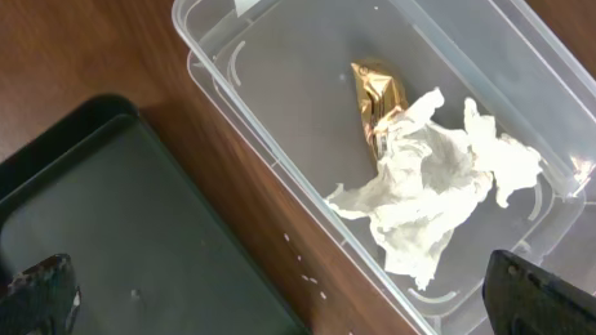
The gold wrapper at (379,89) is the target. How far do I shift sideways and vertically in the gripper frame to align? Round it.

8 centimeters right, 5 centimeters down

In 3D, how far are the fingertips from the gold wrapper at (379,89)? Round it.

26 centimeters

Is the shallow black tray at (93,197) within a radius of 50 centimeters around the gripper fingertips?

yes

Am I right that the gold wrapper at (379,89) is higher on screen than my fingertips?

yes

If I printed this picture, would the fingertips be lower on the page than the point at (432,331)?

no

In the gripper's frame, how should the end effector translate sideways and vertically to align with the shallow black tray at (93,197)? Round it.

15 centimeters left, 13 centimeters down

